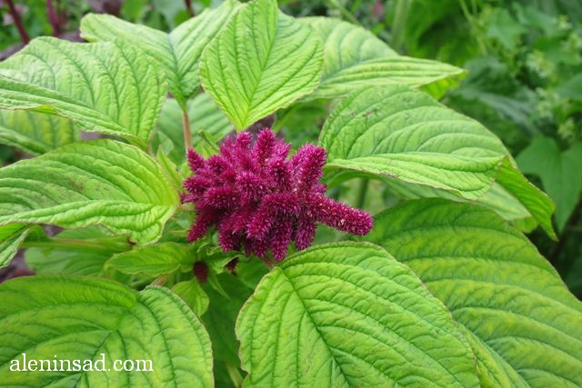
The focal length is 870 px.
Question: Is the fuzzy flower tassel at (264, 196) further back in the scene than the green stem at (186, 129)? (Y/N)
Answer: N

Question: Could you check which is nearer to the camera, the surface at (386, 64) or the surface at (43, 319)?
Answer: The surface at (43, 319)

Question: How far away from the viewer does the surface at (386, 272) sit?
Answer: 423 millimetres

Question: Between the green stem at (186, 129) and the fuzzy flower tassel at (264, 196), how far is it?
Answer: 119 millimetres

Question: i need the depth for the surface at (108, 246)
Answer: 498 millimetres

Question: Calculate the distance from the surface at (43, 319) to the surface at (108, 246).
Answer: 85 millimetres

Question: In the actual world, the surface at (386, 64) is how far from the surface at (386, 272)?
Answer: 184 millimetres

